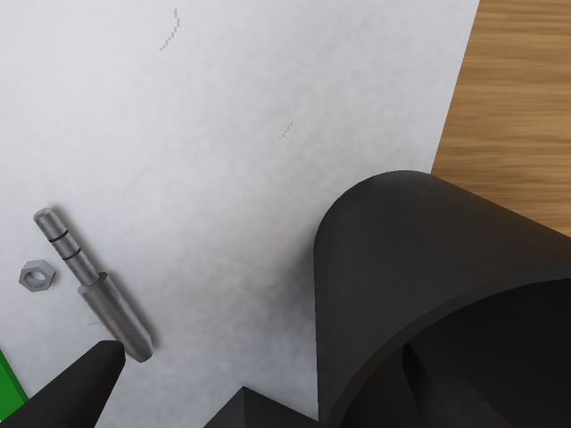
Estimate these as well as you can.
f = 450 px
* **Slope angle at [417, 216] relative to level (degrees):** 81
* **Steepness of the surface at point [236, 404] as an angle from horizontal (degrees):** 90
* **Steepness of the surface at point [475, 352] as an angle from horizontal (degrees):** 80
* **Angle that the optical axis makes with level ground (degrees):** 63
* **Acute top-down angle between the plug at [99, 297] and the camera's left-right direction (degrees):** 69
